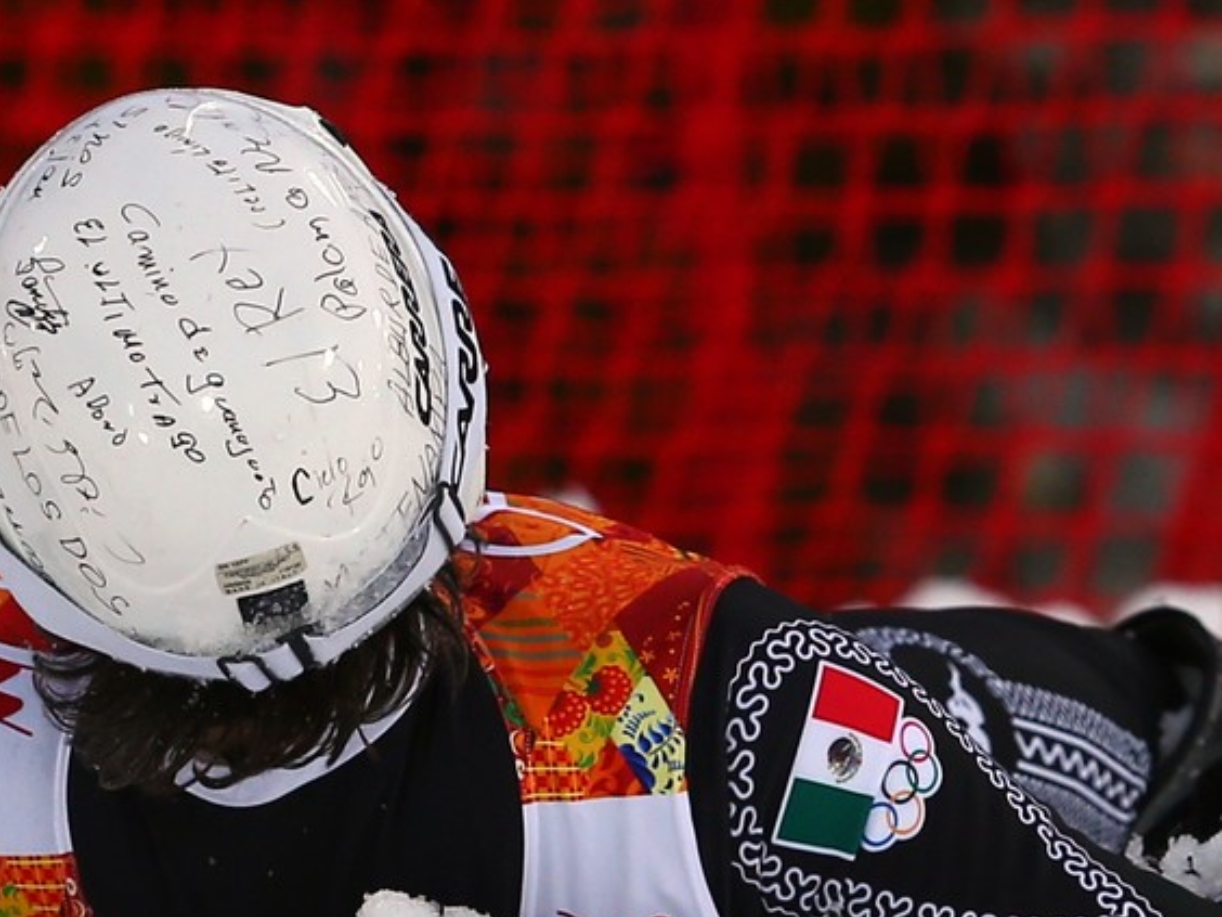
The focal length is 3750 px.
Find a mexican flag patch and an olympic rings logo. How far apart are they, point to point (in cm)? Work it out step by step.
Mexican flag patch: pixel (854, 770), depth ≈ 169.5 cm
Olympic rings logo: pixel (904, 790), depth ≈ 169.2 cm
Difference across the image ≈ 2.4 cm
Depth difference = 169.5 − 169.2 = 0.3 cm
Straight-line distance = √(difference across the image² + depth difference²) = √(2.4² + 0.3²) = 2.4 cm
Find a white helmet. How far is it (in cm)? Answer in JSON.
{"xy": [211, 389], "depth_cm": 163.3}
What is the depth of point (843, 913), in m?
1.707
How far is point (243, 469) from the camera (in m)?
1.635
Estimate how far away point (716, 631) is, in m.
1.737
